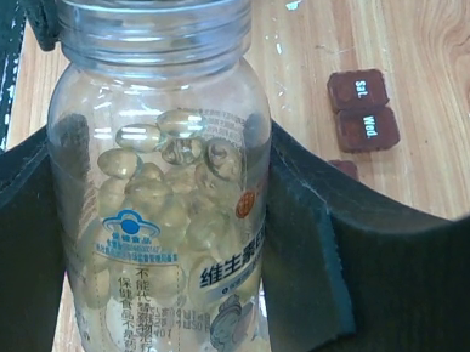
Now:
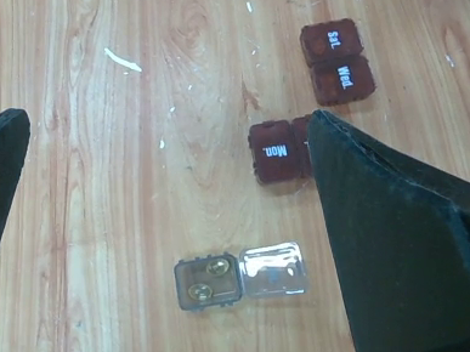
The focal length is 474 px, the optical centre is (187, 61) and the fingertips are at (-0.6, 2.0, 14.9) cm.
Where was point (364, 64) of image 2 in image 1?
[390, 116]
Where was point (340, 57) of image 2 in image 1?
[366, 107]
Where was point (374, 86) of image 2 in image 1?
[398, 138]
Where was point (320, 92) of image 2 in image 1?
[343, 139]
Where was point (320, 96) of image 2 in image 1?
[343, 142]
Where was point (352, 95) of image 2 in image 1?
[376, 144]
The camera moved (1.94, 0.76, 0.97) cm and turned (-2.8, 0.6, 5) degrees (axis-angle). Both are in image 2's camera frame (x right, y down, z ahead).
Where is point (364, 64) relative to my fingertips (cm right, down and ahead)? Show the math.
In image 1: (390, 116)
Lens distortion: small
With the camera's turn undone = (390, 116) rotated by (2.8, -0.6, -5) degrees = (386, 75)
Parallax in x = 386 - 364 = 22 px
Pixels from centre = 386 - 187 = 199 px
Depth = (focal length * move right - pixels from centre * move ahead) / parallax = (474 * 1.94 - 199 * 0.97) / 22 = (919.56 - 193.03) / 22 = 726.53 / 22 = 33.0 cm
Right of the camera = (x - centre x) * depth / focal length = (364 - 187) * 33.0 / 474 = 12.3 cm
Down from the camera = (y - centre y) * depth / focal length = (64 - 61) * 33.0 / 474 = 0.2 cm
From the fingertips = (right, down, depth) - fingertips = (12.3, 0.2, 33.0) - (-0.6, 2.0, 14.9) = (12.9, -1.8, 18.1) cm
Would the fingertips close on that exact spot? no
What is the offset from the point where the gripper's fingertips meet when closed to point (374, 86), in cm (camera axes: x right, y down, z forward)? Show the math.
In image 1: (398, 138)
Lens distortion: small
With the camera's turn undone = (398, 138) rotated by (2.8, -0.6, -5) degrees = (396, 96)
Parallax in x = 396 - 374 = 22 px
Pixels from centre = 396 - 187 = 209 px
Depth = (focal length * move right - pixels from centre * move ahead) / parallax = (474 * 1.94 - 209 * 0.97) / 22 = (919.56 - 202.73) / 22 = 716.83 / 22 = 32.6 cm
Right of the camera = (x - centre x) * depth / focal length = (374 - 187) * 32.6 / 474 = 12.9 cm
Down from the camera = (y - centre y) * depth / focal length = (86 - 61) * 32.6 / 474 = 1.7 cm
From the fingertips = (right, down, depth) - fingertips = (12.9, 1.7, 32.6) - (-0.6, 2.0, 14.9) = (13.5, -0.3, 17.7) cm
Would the fingertips close on that exact spot? no
